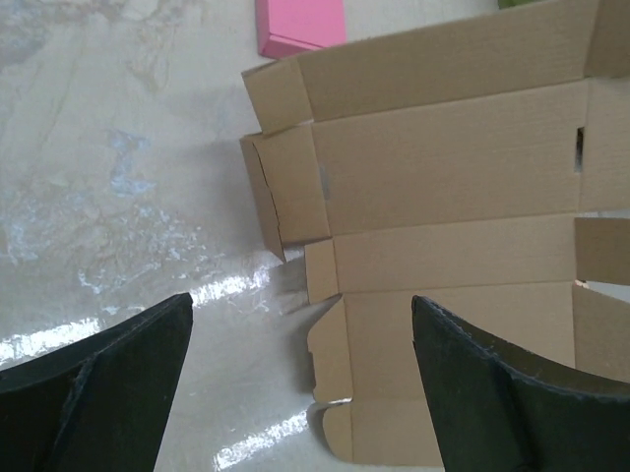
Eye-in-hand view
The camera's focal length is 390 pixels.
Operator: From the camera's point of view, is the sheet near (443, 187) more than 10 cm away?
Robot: Yes.
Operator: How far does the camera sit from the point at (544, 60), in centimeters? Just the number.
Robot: 23.0
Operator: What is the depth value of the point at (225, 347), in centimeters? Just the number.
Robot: 29.7
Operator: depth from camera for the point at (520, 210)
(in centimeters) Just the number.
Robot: 26.8
